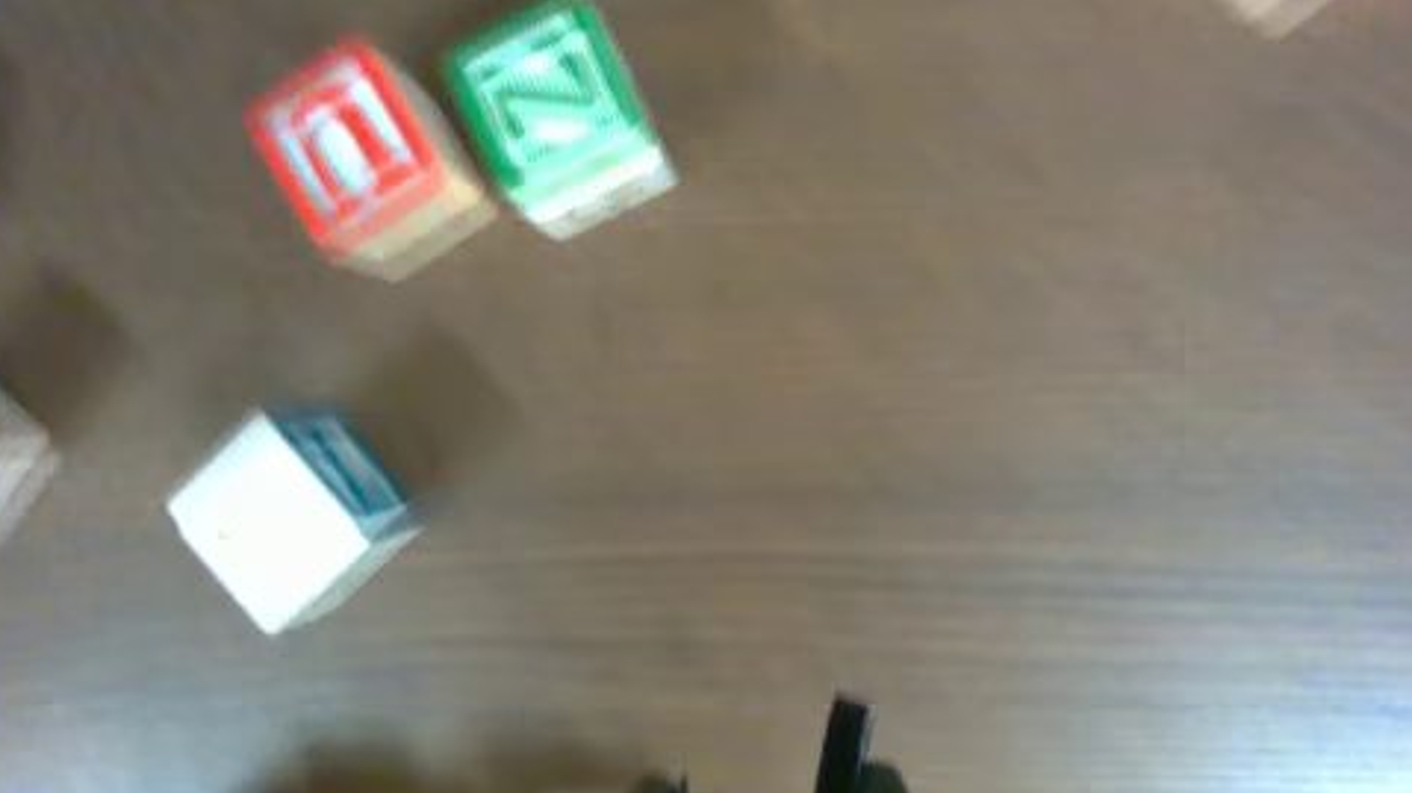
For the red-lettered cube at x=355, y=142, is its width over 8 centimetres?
Nope

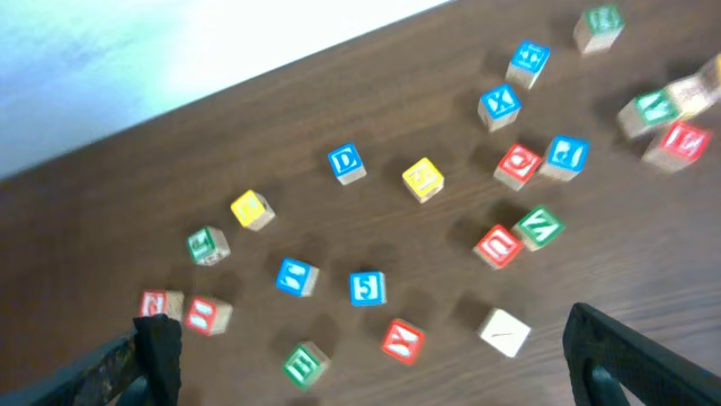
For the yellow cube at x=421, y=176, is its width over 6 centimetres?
Nope

